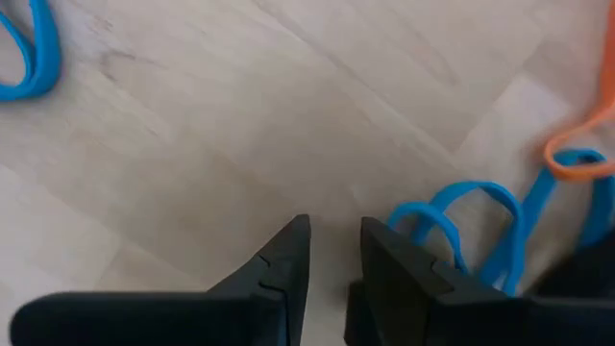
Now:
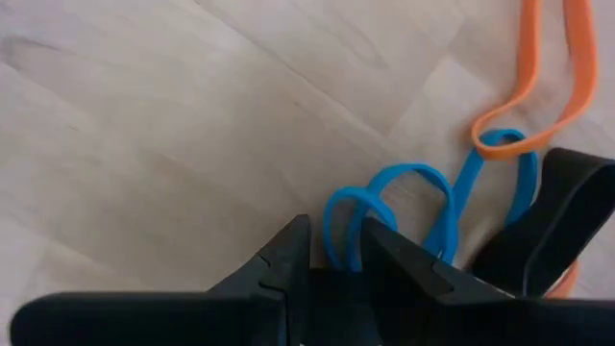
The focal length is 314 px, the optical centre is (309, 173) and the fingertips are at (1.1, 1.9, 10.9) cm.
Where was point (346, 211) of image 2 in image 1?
[409, 225]
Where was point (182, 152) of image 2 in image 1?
[246, 157]
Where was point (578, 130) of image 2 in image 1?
out of view
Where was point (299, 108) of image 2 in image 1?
[365, 121]
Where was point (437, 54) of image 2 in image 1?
[511, 72]
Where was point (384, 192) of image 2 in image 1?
[450, 209]
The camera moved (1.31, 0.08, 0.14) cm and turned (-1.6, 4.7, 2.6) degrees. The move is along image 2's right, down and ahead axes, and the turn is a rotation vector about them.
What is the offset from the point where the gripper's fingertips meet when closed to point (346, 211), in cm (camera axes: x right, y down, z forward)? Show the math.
In image 1: (409, 225)
Lens distortion: small
Without the rotation = (409, 225) rotated by (1.6, -4.7, -2.6) degrees = (383, 211)
Disparity in x = 383 - 346 = 37 px
Pixels from centre = 383 - 309 = 74 px
Depth = (focal length × move right - pixels from centre × move ahead) / disparity = (314 × 1.31 - 74 × 0.14) / 37 = (411.34 - 10.36) / 37 = 400.98 / 37 = 10.8 cm
Right of the camera = (x - centre x) × depth / focal length = (346 - 309) × 10.8 / 314 = 1.3 cm
Down from the camera = (y - centre y) × depth / focal length = (211 - 173) × 10.8 / 314 = 1.3 cm
Offset = (right, down, depth) - fingertips = (1.3, 1.3, 10.8) - (1.1, 1.9, 10.9) = (0.2, -0.6, -0.1) cm
Is that point where the fingertips would close? yes
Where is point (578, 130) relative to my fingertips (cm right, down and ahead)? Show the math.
In image 1: out of view, so can't triangulate
Depth by eye ≈ 11.3 cm
Right of the camera = (x - centre x) × depth / focal length = (578 - 309) × 11.3 / 314 = 9.7 cm
Down from the camera = (y - centre y) × depth / focal length = (130 - 173) × 11.3 / 314 = -1.5 cm
Offset = (right, down, depth) - fingertips = (9.7, -1.5, 11.3) - (1.1, 1.9, 10.9) = (8.6, -3.4, 0.4) cm
Is that point where the fingertips would close? no
